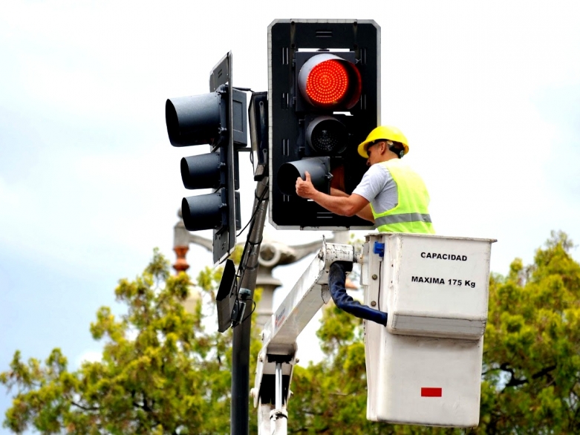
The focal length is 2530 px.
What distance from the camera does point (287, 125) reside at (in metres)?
15.0

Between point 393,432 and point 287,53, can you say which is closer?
point 287,53

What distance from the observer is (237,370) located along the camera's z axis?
18.3 metres

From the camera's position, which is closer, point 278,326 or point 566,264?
point 278,326

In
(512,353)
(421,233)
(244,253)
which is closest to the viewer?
(421,233)

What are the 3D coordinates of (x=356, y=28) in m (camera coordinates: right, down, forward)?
(0.39, -1.13, 15.12)

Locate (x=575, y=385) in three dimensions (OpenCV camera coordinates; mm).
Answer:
(4669, 2747, 41368)

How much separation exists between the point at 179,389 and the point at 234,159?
29.0 meters

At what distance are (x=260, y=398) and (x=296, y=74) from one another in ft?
17.6

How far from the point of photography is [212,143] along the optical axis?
1581 centimetres

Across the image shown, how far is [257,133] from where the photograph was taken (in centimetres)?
1636

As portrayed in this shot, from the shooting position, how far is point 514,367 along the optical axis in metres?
41.4

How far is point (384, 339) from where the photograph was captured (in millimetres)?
14249

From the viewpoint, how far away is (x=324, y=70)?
582 inches

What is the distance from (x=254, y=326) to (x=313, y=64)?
35.9 m

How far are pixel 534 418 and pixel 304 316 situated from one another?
23065mm

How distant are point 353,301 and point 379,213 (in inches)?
28.9

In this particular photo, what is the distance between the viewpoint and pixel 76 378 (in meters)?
45.1

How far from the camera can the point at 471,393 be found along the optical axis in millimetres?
14451

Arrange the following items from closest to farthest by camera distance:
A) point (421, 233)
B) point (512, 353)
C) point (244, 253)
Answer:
point (421, 233)
point (244, 253)
point (512, 353)

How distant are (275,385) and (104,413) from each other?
2509cm

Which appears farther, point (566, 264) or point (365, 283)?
point (566, 264)

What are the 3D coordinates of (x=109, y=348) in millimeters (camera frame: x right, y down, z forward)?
(-3270, 2375, 45912)
